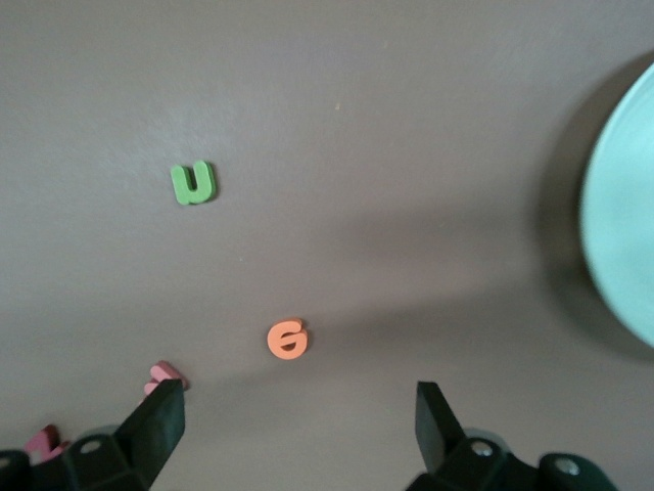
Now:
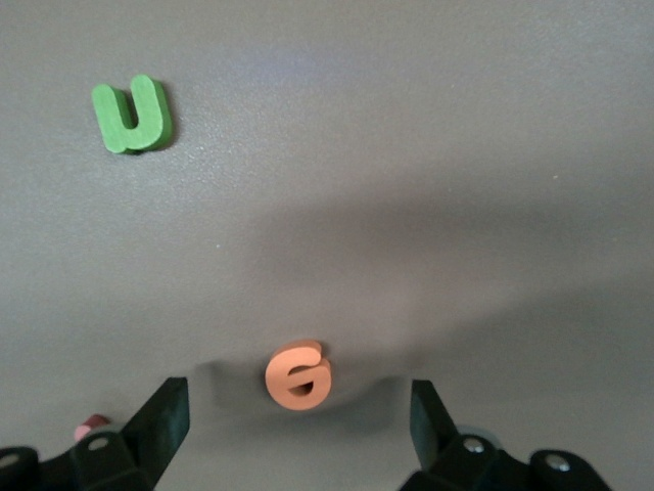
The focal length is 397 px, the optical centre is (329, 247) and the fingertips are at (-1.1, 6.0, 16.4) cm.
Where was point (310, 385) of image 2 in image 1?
[294, 344]
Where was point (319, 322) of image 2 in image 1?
[302, 306]
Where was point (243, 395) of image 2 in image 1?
[253, 350]
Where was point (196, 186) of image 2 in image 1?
[230, 223]
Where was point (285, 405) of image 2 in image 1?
[279, 356]
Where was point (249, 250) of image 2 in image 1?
[260, 262]
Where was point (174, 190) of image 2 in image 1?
[215, 226]
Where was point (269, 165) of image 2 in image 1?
[275, 209]
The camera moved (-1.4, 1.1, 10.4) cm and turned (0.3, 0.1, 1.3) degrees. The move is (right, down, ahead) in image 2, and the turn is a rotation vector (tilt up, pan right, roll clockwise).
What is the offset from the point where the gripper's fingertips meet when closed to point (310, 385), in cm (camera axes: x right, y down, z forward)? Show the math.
Same point in image 1: (294, 344)
Lens distortion: small
Without the rotation = (294, 344) rotated by (-0.3, -0.1, -1.3) degrees = (295, 347)
Parallax in y = 347 - 385 = -38 px
Pixels from centre = 347 - 247 = 100 px
Depth = (focal length · move down - pixels from centre · move ahead) / parallax = (397 · 1.1 - 100 · 10.4) / (-38) = (436.7 - 1040) / (-38) = -603.3 / (-38) = 15.9 cm
Right of the camera = (x - centre x) · depth / focal length = (310 - 329) · 15.9 / 397 = -0.8 cm
Down from the camera = (y - centre y) · depth / focal length = (385 - 247) · 15.9 / 397 = 5.5 cm
From the fingertips = (right, down, depth) - fingertips = (-0.8, 5.5, 15.9) - (-1.1, 6.0, 16.4) = (0.3, -0.5, -0.5) cm
If I closed now, would that point be between the fingertips? yes
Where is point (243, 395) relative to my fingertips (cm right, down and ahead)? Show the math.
Same point in image 1: (253, 350)
Lens distortion: small
Without the rotation = (253, 350) rotated by (-0.3, -0.1, -1.3) degrees = (255, 354)
Parallax in y = 354 - 395 = -41 px
Pixels from centre = 354 - 247 = 107 px
Depth = (focal length · move down - pixels from centre · move ahead) / parallax = (397 · 1.1 - 107 · 10.4) / (-41) = (436.7 - 1112.8) / (-41) = -676.1 / (-41) = 16.5 cm
Right of the camera = (x - centre x) · depth / focal length = (243 - 329) · 16.5 / 397 = -3.6 cm
Down from the camera = (y - centre y) · depth / focal length = (395 - 247) · 16.5 / 397 = 6.2 cm
From the fingertips = (right, down, depth) - fingertips = (-3.6, 6.2, 16.5) - (-1.1, 6.0, 16.4) = (-2.5, 0.2, 0.1) cm
If I closed now, would that point be between the fingertips? maybe
